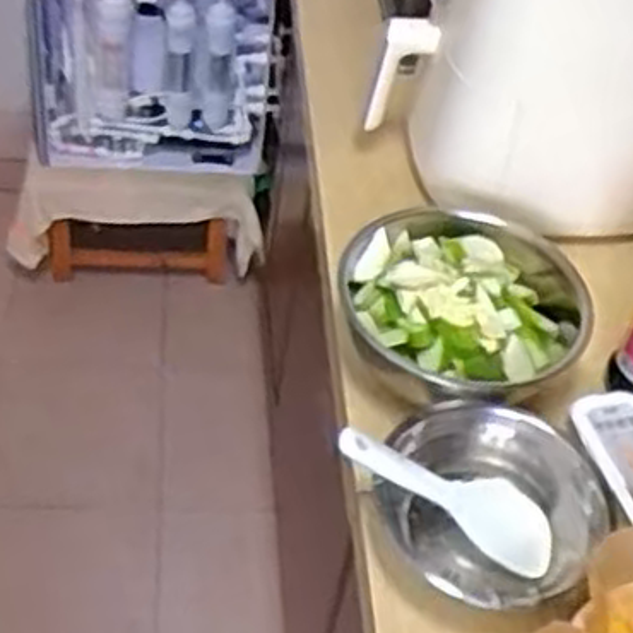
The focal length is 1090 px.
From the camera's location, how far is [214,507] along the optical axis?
1.683 meters

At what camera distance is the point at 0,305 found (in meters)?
1.939

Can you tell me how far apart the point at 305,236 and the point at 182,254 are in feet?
0.768

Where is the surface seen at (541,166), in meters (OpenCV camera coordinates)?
(0.203, -0.137, 1.008)

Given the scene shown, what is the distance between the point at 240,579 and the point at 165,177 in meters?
0.704

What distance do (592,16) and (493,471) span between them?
0.387m

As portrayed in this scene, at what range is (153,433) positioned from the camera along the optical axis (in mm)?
1782

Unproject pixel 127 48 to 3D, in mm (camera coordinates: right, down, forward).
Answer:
(-308, -436, 1738)

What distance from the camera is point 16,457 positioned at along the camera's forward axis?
1736mm

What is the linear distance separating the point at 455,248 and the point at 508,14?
0.693ft

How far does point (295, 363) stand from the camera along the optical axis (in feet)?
5.940

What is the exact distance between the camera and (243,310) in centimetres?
200.3

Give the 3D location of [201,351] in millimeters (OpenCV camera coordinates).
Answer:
(-203, 60, 1898)

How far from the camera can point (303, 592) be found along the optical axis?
155.5 centimetres

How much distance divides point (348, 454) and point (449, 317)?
171 mm

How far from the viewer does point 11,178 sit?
2117mm

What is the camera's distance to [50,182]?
1836 mm
